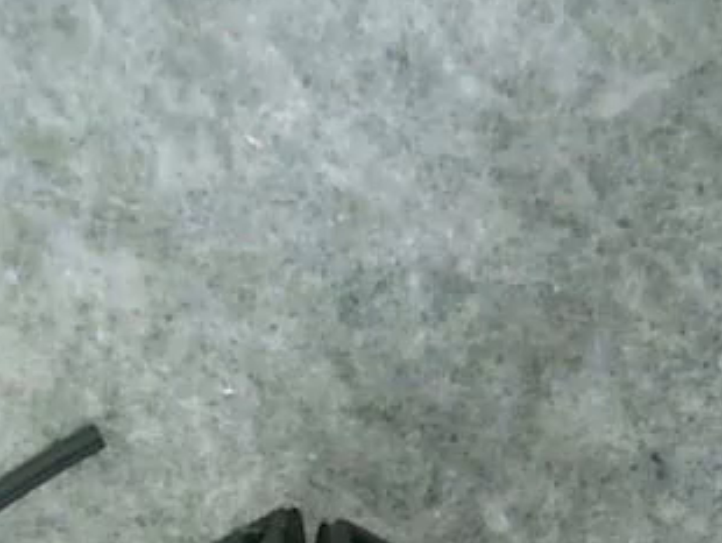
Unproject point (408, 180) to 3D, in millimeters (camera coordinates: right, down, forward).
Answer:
(6, -12, 142)

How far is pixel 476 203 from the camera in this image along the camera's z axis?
0.467ft

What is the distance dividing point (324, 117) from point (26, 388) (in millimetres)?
52

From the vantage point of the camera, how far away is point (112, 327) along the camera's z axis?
137 millimetres

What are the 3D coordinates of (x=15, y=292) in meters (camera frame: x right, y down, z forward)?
(-0.044, 0.003, 0.136)

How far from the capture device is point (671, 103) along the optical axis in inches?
5.75

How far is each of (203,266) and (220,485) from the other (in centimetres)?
2.9

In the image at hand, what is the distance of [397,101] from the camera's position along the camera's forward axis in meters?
0.142

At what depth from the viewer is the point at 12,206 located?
0.136 m

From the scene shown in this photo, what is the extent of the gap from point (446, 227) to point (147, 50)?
0.045 meters

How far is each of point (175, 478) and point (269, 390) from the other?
0.055ft

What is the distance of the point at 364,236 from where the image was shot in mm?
141

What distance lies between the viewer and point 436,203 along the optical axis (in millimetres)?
142

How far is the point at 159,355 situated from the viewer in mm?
137

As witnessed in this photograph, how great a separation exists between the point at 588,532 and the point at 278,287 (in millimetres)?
54

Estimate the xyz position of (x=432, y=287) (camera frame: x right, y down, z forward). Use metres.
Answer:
(0.010, 0.002, 0.141)

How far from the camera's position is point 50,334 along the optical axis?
0.446ft

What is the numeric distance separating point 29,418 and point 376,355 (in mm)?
46
